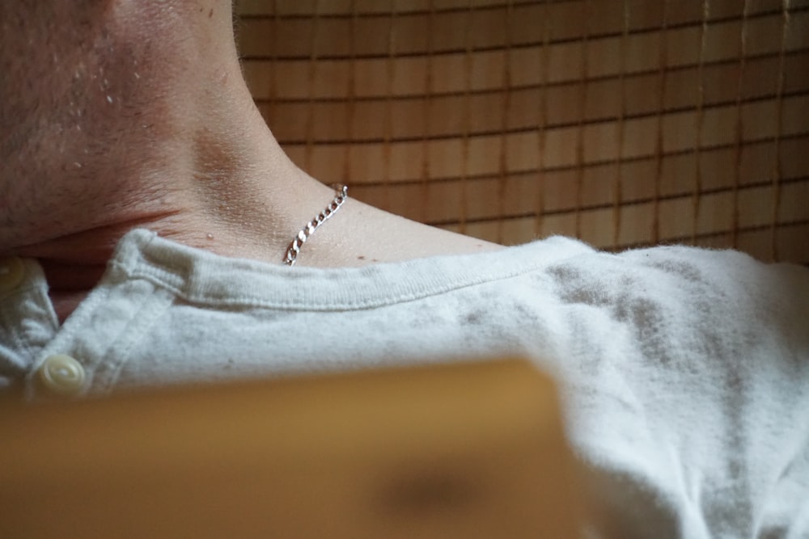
I need to know: is the silver chain necklace over 700 millimeters from the camera? Reply YES or NO.
Answer:
NO
Point (334, 129) and point (112, 153): which is further from the camera?
Answer:
point (334, 129)
Would you say point (79, 160) lies more than 800 millimeters from where the camera is? Reply YES or NO.
Answer:
NO
